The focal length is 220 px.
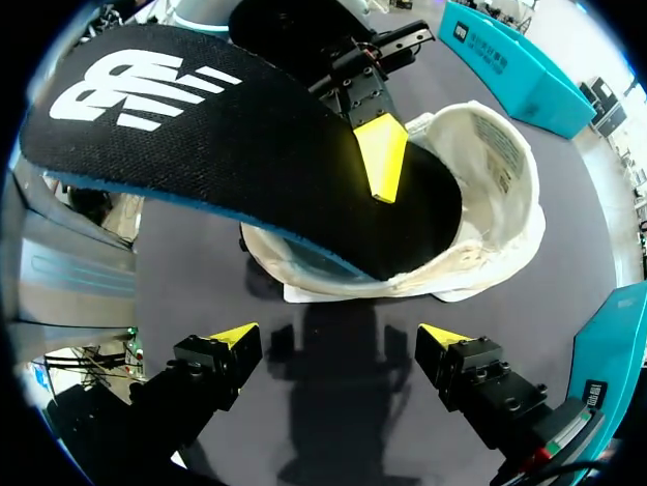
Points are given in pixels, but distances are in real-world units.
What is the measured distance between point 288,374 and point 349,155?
0.632 feet

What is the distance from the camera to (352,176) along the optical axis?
0.083 meters

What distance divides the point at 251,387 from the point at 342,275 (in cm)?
16.7

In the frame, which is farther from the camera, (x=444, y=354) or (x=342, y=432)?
(x=342, y=432)

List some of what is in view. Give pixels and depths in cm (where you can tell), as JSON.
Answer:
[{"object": "shoe", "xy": [491, 192]}, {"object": "insole", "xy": [223, 149], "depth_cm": 4.5}]

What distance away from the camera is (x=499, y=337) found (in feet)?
0.542

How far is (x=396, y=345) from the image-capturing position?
178 mm

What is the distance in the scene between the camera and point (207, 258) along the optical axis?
21.6cm

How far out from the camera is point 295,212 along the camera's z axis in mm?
60

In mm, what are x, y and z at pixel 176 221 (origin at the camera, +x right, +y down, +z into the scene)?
(-189, -29, 232)

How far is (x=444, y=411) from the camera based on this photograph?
0.498 ft

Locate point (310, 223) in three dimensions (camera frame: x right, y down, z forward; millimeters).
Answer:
(-4, -6, 64)

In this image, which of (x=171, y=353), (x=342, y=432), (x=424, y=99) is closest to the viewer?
(x=342, y=432)

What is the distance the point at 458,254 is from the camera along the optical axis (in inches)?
3.67

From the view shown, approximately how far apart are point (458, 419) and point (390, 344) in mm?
136

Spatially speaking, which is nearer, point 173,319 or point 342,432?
point 342,432

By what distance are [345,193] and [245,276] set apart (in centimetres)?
16.3

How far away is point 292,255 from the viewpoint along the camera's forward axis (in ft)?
0.355
